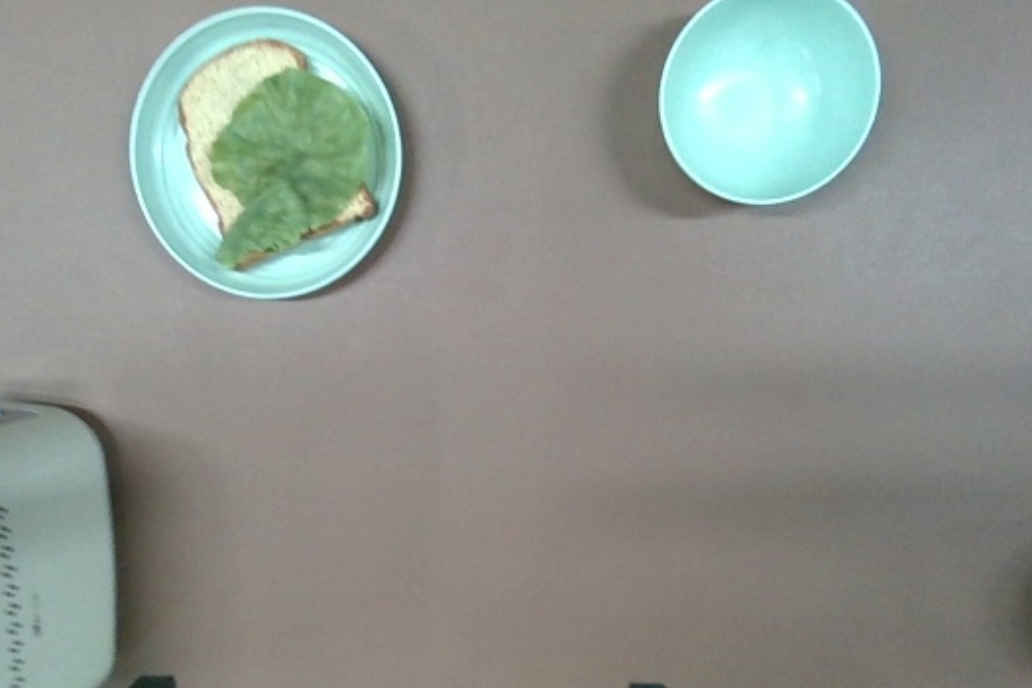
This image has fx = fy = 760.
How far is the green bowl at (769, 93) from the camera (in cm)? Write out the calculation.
True size ≈ 13.4 cm
Edge pixels: (661, 91), (879, 91)
Size in pixels = 879 − 661 = 218 px
Depth = focal length × true size / size in pixels = 760 × 13.4 / 218 = 46.7 cm
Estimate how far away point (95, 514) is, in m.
0.591
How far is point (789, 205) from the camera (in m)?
0.539
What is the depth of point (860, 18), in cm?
46.6
